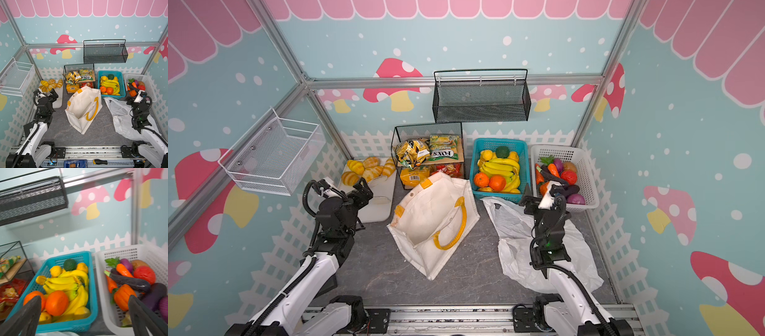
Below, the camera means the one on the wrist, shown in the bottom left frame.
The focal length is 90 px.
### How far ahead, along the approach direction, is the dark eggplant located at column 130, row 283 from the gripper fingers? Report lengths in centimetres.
18 cm from the fingertips.

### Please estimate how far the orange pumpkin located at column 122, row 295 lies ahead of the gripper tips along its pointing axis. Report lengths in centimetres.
It's 14 cm.

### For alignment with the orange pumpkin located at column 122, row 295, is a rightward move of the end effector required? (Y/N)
Y

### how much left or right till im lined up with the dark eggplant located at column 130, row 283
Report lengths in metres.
It comes to 0.16 m right.

